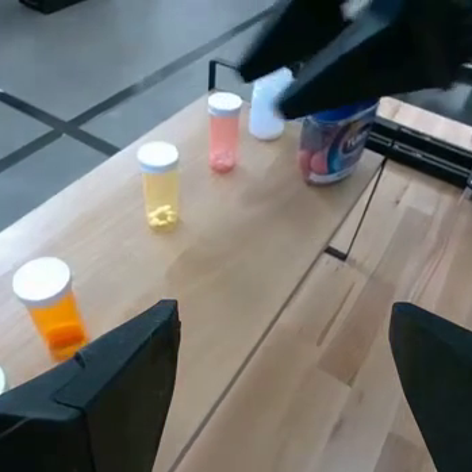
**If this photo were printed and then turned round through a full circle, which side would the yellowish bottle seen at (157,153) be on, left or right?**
left

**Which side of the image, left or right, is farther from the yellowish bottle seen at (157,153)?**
right

